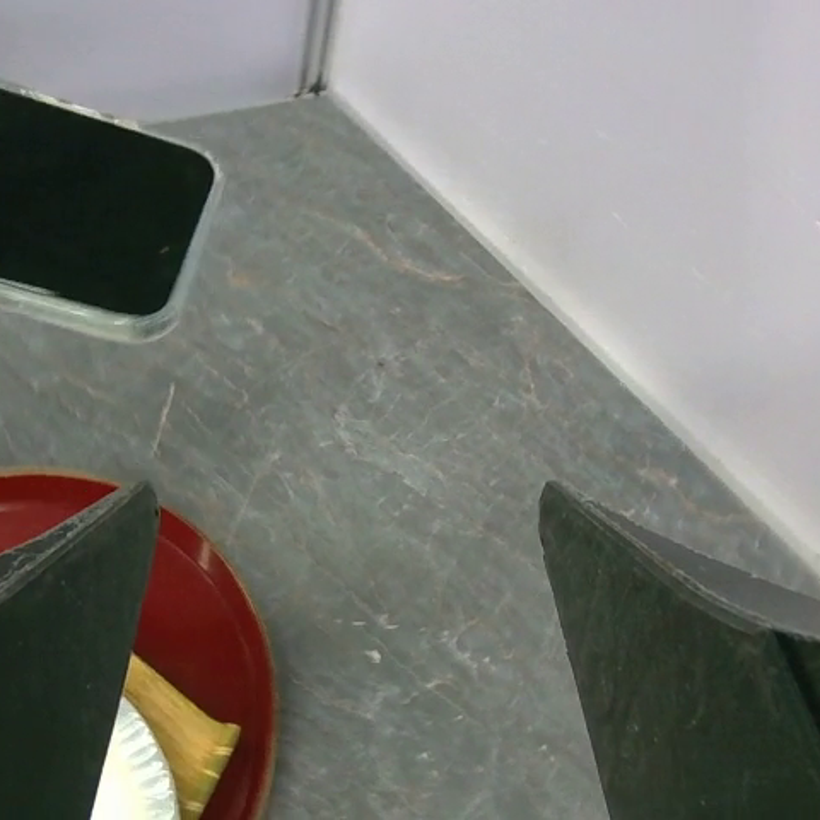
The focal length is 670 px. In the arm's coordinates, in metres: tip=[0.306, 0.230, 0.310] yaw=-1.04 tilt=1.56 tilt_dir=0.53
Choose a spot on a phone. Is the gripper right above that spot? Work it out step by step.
Phone: pixel (70, 209)
Spot straight below the gripper: (238, 772)
Offset right in the image: about -0.084 m
Offset up in the image: about 0.092 m
Image right, in the arm's axes = (cos(yaw), sin(yaw)) = (cos(-1.04), sin(-1.04)) = (0.506, -0.862)
Image up, in the arm's axes = (-sin(yaw), cos(yaw)) = (0.862, 0.506)
Move = offset right * image right + offset up * image up = -0.084 * (0.506, -0.862) + 0.092 * (0.862, 0.506) = (0.037, 0.119) m
Target = tip + move = (0.306, 0.230) + (0.037, 0.119) = (0.343, 0.349) m
Distance to move = sqrt(0.037^2 + 0.119^2) = 0.125 m
Lined up (within 0.02 m)? 0.125 >= 0.02, so no
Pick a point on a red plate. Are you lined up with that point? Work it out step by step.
Red plate: pixel (199, 636)
Spot straight below the gripper: (238, 772)
Offset right in the image: about -0.032 m
Offset up in the image: about 0.076 m
Image right, in the arm's axes = (cos(yaw), sin(yaw)) = (cos(-1.04), sin(-1.04)) = (0.506, -0.862)
Image up, in the arm's axes = (-sin(yaw), cos(yaw)) = (0.862, 0.506)
Move = offset right * image right + offset up * image up = -0.032 * (0.506, -0.862) + 0.076 * (0.862, 0.506) = (0.049, 0.066) m
Target = tip + move = (0.306, 0.230) + (0.049, 0.066) = (0.355, 0.296) m
Distance to move = sqrt(0.049^2 + 0.066^2) = 0.082 m
Lined up (within 0.02 m)? 0.082 >= 0.02, so no
